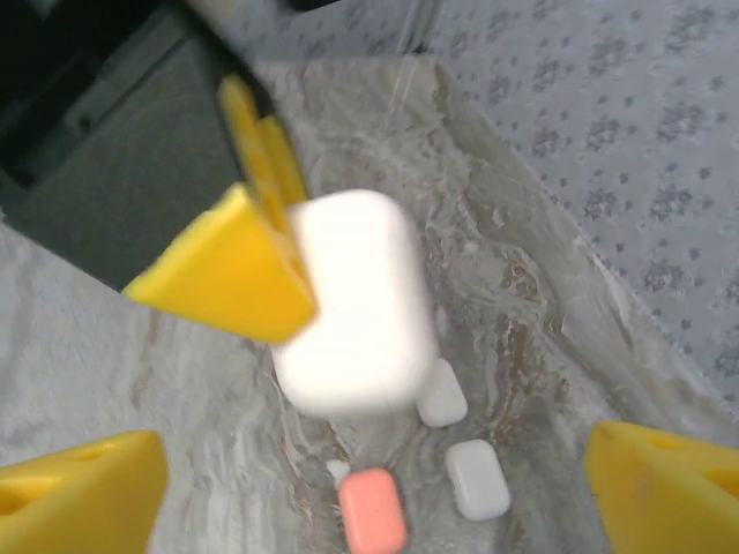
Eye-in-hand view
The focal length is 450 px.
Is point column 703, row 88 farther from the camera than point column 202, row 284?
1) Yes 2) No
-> 1
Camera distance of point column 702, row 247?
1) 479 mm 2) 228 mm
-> 1
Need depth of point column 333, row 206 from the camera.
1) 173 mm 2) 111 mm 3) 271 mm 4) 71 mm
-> 2
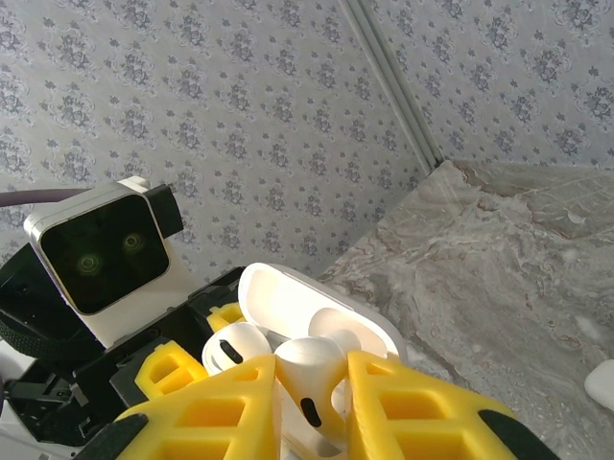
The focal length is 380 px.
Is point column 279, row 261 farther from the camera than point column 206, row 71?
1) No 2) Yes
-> 2
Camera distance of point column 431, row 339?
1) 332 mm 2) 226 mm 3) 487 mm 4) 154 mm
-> 3
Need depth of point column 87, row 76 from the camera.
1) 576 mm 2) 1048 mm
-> 1
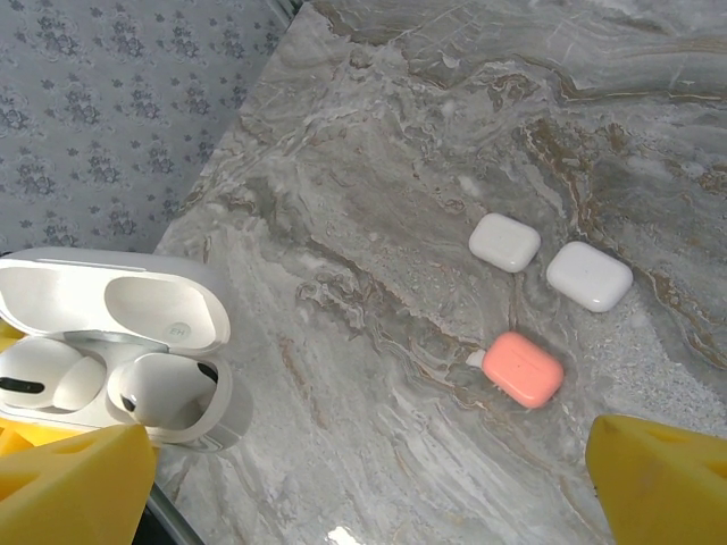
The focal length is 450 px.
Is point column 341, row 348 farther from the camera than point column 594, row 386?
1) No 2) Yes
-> 2
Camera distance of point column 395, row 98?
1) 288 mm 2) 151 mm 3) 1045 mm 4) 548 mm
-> 4
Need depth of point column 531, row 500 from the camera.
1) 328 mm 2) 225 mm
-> 1
